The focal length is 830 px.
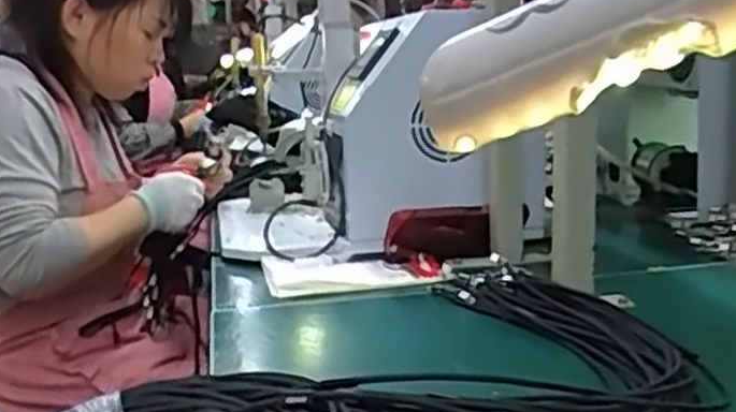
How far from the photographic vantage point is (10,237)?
980 millimetres

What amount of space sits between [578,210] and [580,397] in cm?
72.7

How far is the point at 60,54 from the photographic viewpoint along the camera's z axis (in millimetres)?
1150

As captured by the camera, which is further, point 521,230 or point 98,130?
point 98,130

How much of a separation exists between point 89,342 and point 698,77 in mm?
881

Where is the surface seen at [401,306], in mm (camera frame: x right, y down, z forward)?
(34, 104, 851)

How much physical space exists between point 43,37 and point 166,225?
0.309 metres

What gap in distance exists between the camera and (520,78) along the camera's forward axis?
5.39 inches

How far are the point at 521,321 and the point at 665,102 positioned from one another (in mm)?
550

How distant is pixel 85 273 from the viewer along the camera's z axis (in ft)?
3.631

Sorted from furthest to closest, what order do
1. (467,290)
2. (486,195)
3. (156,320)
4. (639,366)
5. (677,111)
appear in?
(156,320), (677,111), (486,195), (467,290), (639,366)

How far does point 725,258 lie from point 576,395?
50.8 centimetres

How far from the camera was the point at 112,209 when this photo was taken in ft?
3.687

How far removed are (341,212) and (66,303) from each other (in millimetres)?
387

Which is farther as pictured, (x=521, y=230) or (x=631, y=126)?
(x=631, y=126)

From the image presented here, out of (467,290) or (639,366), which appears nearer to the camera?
(639,366)

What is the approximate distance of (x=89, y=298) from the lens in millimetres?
1108

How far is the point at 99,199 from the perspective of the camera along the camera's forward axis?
3.697ft

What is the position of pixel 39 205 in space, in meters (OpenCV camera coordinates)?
(-0.399, -0.001, 1.012)

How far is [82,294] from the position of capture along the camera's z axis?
1.104m

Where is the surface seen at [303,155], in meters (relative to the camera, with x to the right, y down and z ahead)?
(-0.100, -0.079, 1.282)

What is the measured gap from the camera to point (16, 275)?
0.977m

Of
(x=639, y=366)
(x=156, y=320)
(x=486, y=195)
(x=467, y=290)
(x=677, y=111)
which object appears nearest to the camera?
(x=639, y=366)
